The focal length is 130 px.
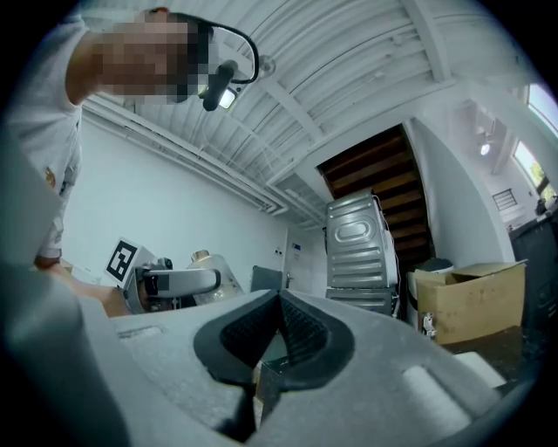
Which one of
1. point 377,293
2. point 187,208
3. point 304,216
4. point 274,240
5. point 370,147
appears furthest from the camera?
point 304,216

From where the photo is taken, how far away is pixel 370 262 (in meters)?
0.835

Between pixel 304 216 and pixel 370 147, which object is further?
pixel 304 216

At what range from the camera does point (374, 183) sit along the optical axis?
1.638m

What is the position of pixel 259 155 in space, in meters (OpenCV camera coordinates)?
(-0.327, -1.048, 1.917)

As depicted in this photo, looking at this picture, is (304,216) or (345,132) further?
(304,216)

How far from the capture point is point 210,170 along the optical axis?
1.793 metres

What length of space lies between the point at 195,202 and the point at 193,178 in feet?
1.391

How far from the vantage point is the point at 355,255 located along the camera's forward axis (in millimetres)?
942

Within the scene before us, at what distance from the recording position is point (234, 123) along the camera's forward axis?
146.9 centimetres

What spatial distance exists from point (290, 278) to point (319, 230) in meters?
1.498

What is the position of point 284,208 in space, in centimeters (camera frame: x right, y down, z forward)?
(8.5, -28.3, 252.6)

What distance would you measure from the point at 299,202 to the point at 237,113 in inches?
68.57

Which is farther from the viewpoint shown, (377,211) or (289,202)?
(289,202)

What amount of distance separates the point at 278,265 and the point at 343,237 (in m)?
1.776

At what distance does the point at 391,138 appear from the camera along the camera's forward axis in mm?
1168

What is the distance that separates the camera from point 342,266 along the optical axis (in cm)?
97.9

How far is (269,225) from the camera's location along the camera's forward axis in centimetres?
272.7

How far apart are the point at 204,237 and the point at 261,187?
1217 mm

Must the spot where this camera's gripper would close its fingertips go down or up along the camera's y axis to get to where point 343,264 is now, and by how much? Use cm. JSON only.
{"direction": "down", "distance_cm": 28.8}

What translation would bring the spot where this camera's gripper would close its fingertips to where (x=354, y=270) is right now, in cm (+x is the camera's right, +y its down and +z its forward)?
(57.4, 31.0, 79.3)

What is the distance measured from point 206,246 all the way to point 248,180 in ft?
3.973

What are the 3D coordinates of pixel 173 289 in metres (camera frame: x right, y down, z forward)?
(-0.124, 0.078, 0.120)

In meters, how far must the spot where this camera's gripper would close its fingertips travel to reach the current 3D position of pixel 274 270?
2.315

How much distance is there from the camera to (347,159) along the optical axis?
5.223 feet

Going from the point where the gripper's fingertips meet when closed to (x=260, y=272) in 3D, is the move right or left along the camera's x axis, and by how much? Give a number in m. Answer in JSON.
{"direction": "left", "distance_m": 0.317}

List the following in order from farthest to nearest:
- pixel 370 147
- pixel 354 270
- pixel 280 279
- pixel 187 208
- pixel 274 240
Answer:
pixel 274 240 > pixel 280 279 > pixel 187 208 > pixel 370 147 > pixel 354 270
